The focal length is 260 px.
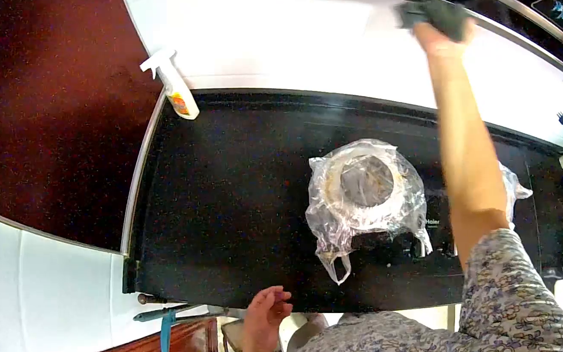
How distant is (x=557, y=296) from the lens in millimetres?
450

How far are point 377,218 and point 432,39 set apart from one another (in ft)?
1.484

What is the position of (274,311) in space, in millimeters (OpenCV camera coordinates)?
(-23, 234, 420)

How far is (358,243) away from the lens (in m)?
0.622

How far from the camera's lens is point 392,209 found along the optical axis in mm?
622

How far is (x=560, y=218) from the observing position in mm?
578

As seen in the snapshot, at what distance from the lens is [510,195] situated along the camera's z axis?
581 millimetres

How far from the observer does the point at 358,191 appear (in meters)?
0.608

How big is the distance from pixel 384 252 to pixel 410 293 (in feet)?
0.444

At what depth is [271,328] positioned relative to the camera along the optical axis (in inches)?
16.17

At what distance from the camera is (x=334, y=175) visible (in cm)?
64.3

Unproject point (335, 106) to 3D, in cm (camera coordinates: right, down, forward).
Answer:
(15.2, -20.9, 75.4)

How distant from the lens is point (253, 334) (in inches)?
15.21

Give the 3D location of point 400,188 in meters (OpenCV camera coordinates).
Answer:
(0.311, 0.030, 0.641)
